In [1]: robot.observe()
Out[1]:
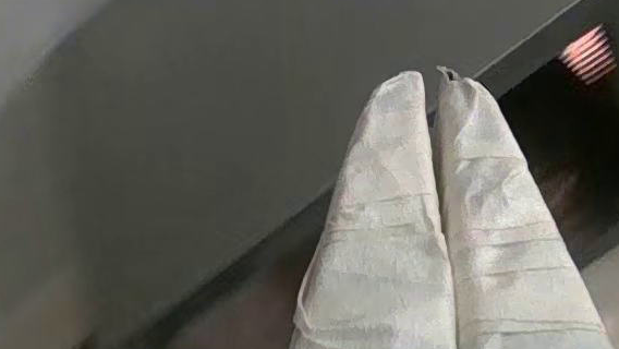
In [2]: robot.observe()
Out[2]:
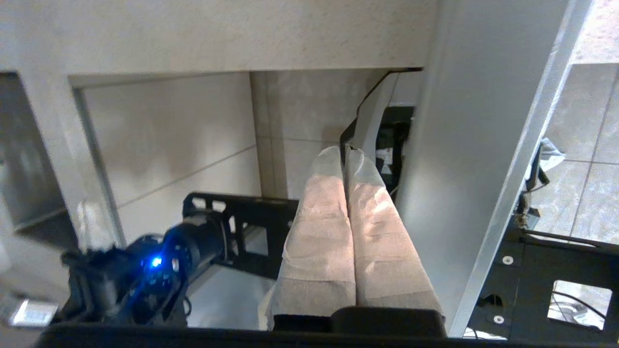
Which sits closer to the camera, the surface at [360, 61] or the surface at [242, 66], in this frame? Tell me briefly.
the surface at [360, 61]
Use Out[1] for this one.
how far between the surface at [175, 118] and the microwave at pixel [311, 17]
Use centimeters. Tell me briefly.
Best guess: 10.3cm.
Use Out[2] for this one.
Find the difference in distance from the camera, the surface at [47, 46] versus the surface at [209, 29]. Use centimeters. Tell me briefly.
That's about 18.4cm.
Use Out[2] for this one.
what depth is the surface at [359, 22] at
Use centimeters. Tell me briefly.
The camera is 33.8cm from the surface at [359, 22].
